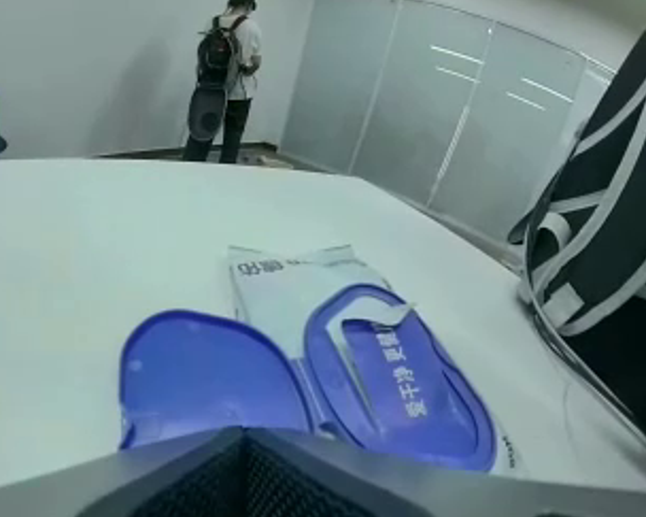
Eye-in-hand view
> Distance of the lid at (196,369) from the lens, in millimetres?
It's 130 millimetres away.
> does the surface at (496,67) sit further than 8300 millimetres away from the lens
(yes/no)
No
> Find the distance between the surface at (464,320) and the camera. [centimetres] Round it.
About 28 centimetres from the camera.
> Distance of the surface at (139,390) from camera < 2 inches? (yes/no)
No
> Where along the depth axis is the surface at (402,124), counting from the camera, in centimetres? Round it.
Somewhere near 395 centimetres.
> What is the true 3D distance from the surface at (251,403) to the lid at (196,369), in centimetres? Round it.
Approximately 3 centimetres.
